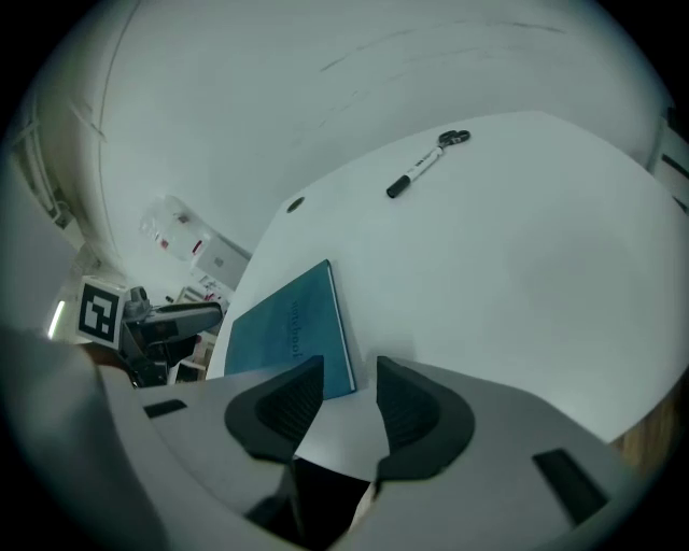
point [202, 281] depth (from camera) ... 94.1 centimeters
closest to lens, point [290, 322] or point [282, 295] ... Point [290, 322]
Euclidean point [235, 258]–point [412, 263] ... 129.6 centimeters
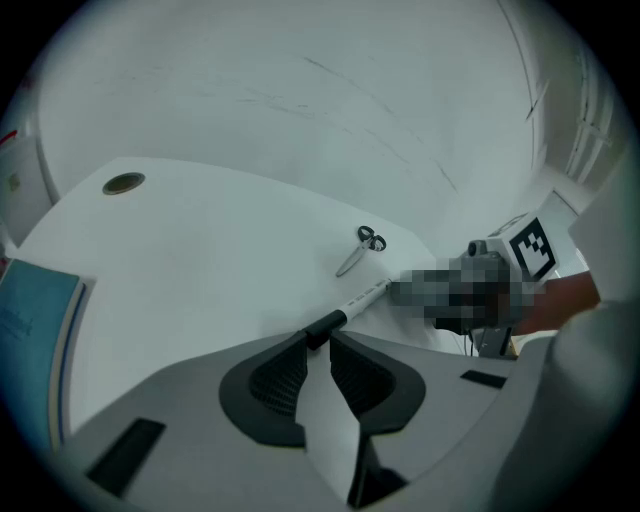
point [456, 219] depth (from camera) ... 90.8 centimeters
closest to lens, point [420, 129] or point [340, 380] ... Point [340, 380]
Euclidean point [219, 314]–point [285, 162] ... 48.0 centimeters
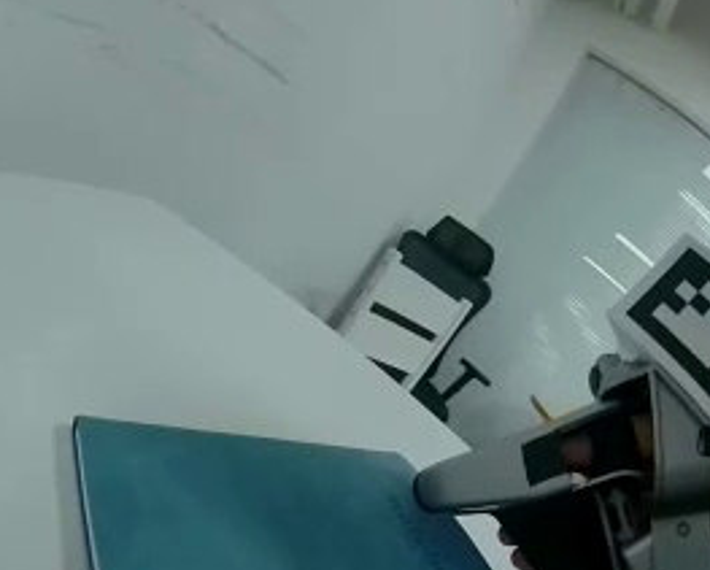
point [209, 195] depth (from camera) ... 96.3 centimeters
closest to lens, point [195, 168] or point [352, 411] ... Point [352, 411]
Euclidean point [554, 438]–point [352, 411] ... 16.2 centimeters
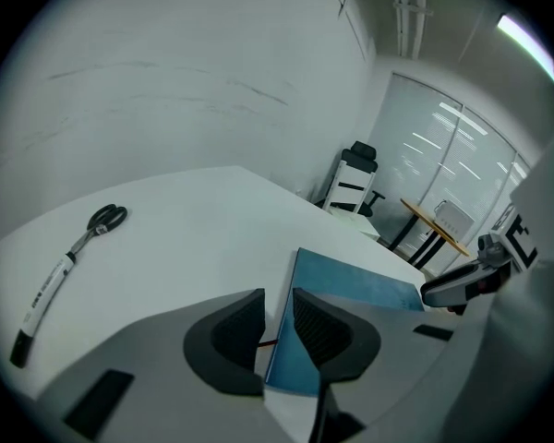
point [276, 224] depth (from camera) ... 23.2 centimeters
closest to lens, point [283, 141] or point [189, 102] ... Point [189, 102]
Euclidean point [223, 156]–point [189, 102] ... 27.1 centimeters
